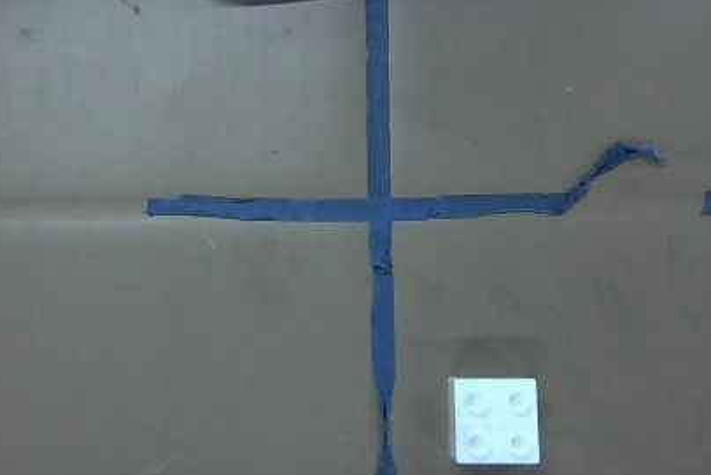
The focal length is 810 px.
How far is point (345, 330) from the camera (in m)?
0.345
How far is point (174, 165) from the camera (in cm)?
36.1
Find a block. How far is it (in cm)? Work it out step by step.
Location: (494, 412)
Edges: (450, 420), (536, 420)
Size in pixels = 536 - 450 = 86 px
Real size ≈ 3.3 cm
Depth = focal length * real size / size in pixels = 810 * 3.3 / 86 = 31.1 cm
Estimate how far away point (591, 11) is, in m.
0.356
